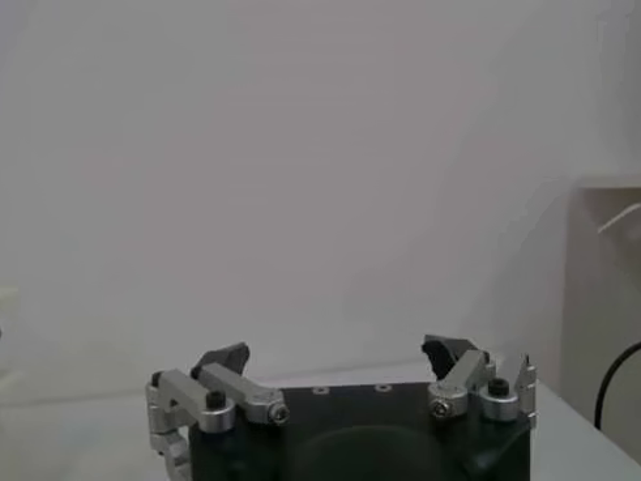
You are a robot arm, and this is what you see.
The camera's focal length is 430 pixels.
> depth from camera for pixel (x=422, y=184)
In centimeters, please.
54.4 cm
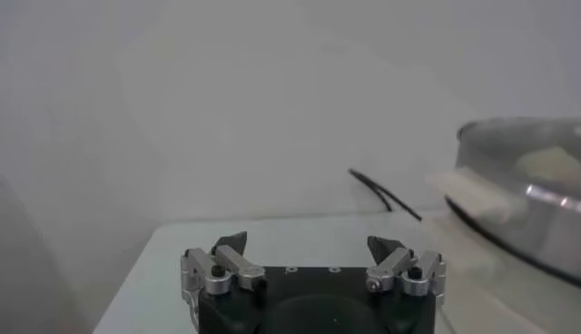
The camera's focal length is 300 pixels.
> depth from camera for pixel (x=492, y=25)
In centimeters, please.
48.2 cm
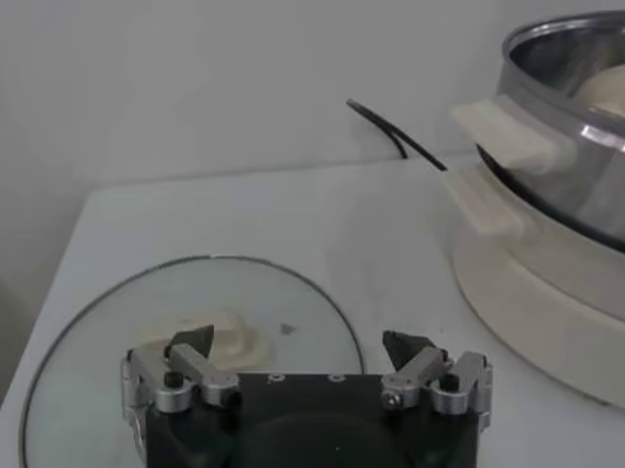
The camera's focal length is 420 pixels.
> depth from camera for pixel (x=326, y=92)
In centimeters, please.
54.7 cm
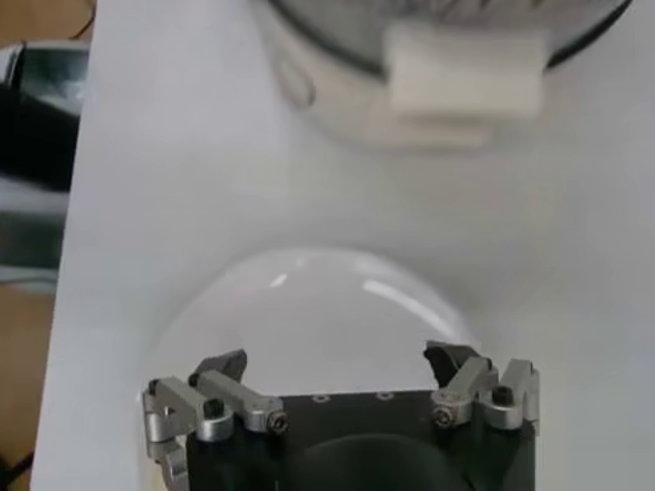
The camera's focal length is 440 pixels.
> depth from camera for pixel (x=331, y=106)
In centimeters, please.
36.3 cm
